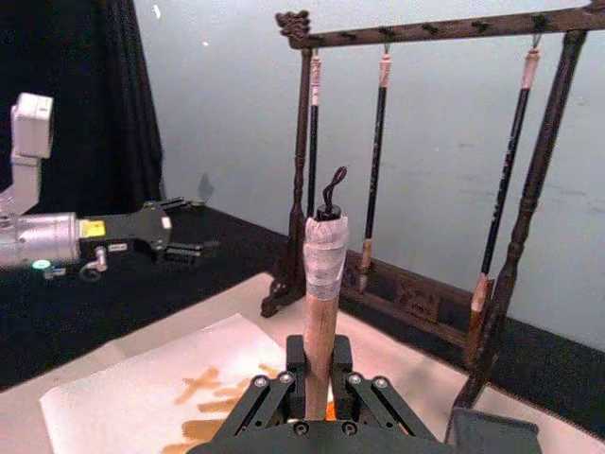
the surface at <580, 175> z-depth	41.8 cm
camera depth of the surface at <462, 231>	52.7 cm
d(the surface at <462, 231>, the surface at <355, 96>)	26.1 cm
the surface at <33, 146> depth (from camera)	31.2 cm
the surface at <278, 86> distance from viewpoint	68.7 cm
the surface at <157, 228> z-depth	43.6 cm
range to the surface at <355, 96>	58.4 cm
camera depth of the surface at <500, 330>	35.2 cm
